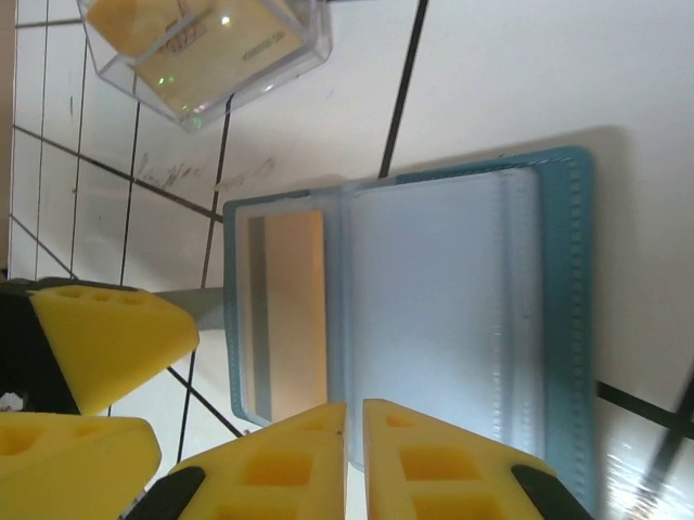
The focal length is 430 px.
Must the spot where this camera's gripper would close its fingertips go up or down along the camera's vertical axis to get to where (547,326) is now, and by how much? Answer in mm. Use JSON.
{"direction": "up", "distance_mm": 19}

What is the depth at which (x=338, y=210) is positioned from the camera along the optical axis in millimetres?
150

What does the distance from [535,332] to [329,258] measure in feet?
0.238

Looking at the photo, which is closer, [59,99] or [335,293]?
[335,293]

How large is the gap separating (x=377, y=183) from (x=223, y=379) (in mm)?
134

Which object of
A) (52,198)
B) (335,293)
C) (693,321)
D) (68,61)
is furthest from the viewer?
(52,198)

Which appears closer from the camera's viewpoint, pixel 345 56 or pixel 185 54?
pixel 345 56

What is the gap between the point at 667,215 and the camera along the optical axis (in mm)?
98

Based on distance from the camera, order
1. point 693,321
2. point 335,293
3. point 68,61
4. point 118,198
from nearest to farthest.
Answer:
point 693,321, point 335,293, point 118,198, point 68,61

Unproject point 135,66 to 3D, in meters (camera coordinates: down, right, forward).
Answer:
(-0.089, -0.095, 0.191)

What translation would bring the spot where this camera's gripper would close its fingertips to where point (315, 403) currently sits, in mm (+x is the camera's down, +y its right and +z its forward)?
(18, -14, 68)

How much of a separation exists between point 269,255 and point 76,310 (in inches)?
3.00

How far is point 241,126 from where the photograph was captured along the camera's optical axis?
200 mm

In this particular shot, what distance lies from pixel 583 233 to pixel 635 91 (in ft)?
0.117

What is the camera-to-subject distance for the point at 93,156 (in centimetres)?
31.8

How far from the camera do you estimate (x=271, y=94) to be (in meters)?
0.186

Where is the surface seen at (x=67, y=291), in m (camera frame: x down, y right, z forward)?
(0.011, -0.113, 0.172)

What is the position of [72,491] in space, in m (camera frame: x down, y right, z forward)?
(0.049, -0.060, 0.092)

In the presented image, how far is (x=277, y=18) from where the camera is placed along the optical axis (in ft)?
0.511

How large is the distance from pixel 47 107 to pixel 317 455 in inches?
17.69

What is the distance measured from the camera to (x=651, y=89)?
9.9 cm

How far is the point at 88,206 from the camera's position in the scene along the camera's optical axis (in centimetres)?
33.1

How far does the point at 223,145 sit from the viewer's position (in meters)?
0.210

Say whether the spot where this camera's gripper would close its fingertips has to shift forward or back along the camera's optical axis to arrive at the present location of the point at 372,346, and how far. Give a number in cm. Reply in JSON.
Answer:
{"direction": "forward", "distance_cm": 4.8}

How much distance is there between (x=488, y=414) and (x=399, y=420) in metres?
0.048

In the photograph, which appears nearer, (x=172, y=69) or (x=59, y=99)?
(x=172, y=69)

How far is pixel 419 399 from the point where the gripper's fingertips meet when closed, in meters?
0.042
